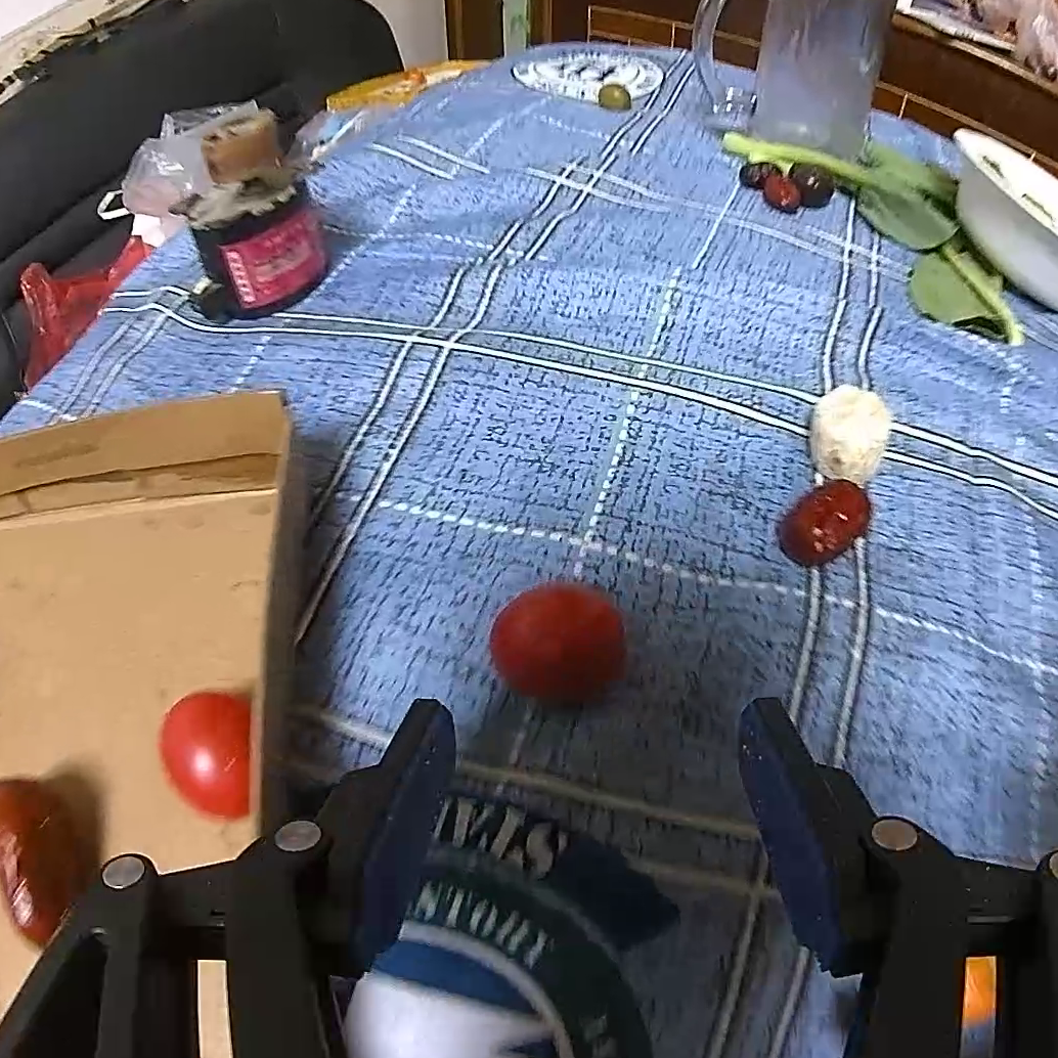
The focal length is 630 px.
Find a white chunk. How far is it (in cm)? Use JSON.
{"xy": [849, 432], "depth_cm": 19.3}
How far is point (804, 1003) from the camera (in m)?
0.12
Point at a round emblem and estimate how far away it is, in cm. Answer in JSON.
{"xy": [484, 1036], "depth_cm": 11.4}
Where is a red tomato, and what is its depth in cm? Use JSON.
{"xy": [558, 642], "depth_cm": 14.5}
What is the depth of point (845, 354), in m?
0.24
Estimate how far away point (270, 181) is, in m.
0.21
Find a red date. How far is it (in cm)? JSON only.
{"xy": [824, 521], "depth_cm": 17.7}
